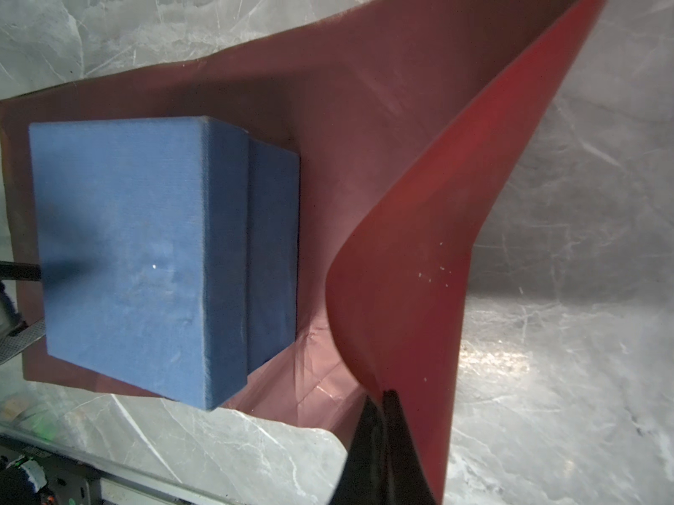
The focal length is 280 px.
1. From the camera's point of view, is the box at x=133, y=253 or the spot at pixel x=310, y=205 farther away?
spot at pixel x=310, y=205
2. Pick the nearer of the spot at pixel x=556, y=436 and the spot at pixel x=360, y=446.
spot at pixel x=360, y=446
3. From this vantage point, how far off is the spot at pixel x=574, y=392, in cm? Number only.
13.7
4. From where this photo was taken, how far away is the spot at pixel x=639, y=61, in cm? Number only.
10.8
